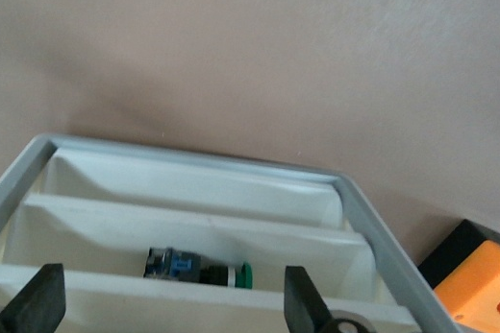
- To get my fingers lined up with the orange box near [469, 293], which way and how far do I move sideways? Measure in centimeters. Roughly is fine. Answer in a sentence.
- To line the gripper up with the orange box near [469, 293], it needs to move 26 cm right.
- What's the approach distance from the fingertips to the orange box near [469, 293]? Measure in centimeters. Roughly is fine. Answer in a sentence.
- Measured along the approach axis, the fingertips are short of the orange box near [469, 293] by 17 cm.
